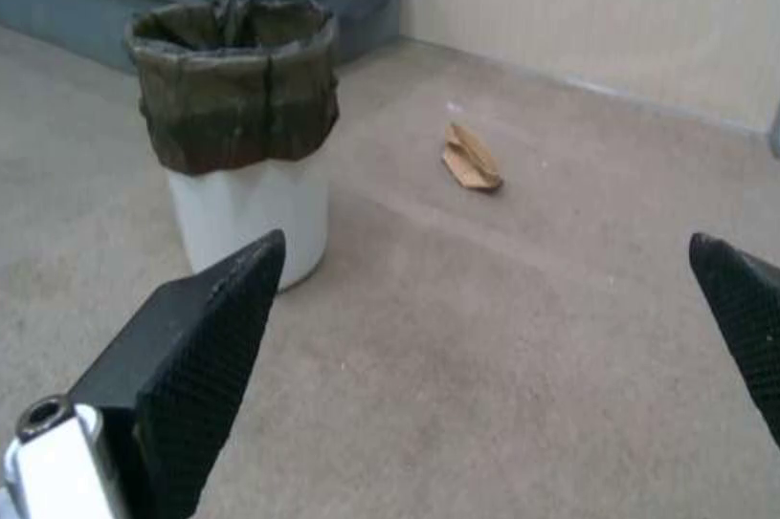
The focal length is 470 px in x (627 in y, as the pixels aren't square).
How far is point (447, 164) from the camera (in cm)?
98.7
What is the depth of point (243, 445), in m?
0.461
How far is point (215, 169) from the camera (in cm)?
56.5
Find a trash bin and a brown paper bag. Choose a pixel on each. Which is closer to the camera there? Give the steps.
Trash bin: pixel (239, 132), depth ≈ 54.4 cm
Brown paper bag: pixel (472, 159), depth ≈ 99.4 cm
Compare the depths: 54.4 < 99.4
Closer: trash bin
